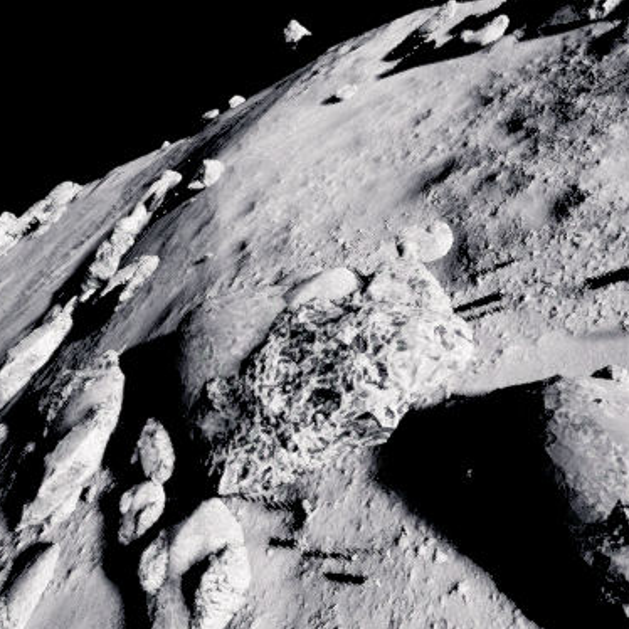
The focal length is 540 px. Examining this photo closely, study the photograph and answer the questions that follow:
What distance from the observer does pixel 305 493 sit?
4193 millimetres

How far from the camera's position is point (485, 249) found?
5521 millimetres

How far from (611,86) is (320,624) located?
7227 millimetres

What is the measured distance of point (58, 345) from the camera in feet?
31.6

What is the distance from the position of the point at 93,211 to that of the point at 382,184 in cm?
1670

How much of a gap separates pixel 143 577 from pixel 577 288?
13.4ft

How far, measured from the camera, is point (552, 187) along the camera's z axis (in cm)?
580

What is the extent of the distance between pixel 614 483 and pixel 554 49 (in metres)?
8.29

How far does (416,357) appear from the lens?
363cm

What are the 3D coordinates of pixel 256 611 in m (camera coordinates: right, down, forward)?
(-0.39, 1.98, 3.68)

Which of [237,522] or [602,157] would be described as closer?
[237,522]

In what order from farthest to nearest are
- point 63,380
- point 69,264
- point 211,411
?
point 69,264, point 63,380, point 211,411

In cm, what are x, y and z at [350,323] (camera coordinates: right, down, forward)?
(27, 6, 400)

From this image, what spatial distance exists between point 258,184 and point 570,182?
5.45m

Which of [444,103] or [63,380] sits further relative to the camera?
[444,103]

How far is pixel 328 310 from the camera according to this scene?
4.35m

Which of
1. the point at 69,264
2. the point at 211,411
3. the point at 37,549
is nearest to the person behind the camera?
the point at 211,411

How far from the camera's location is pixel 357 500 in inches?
156

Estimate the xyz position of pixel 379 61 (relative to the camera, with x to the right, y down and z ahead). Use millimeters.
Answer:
(1563, -6162, 12845)

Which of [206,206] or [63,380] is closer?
[63,380]

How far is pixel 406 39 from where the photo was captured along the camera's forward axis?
13.4 m

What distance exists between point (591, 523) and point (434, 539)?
1003 millimetres

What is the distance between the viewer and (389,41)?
13780 mm
